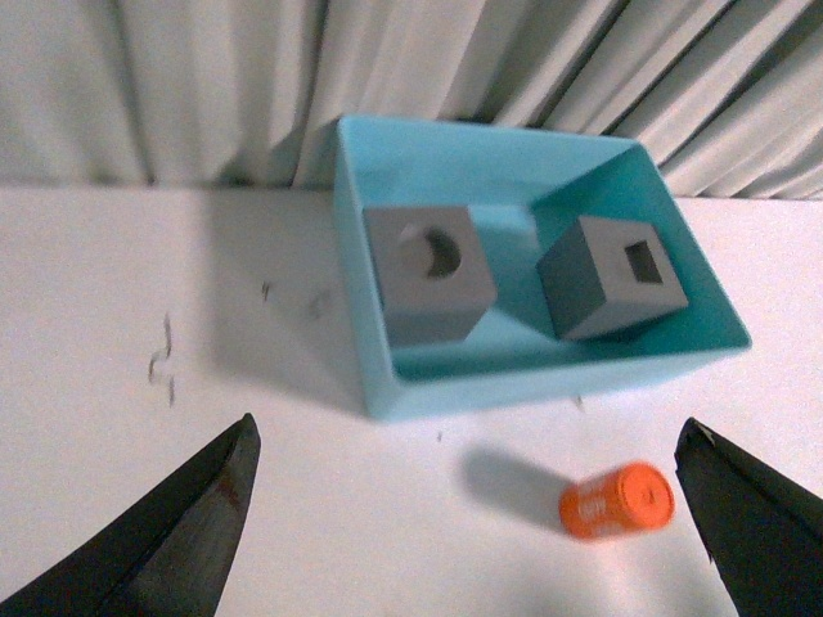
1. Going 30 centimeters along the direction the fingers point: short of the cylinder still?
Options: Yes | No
No
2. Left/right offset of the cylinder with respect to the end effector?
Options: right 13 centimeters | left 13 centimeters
right 13 centimeters
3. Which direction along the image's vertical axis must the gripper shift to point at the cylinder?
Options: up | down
down
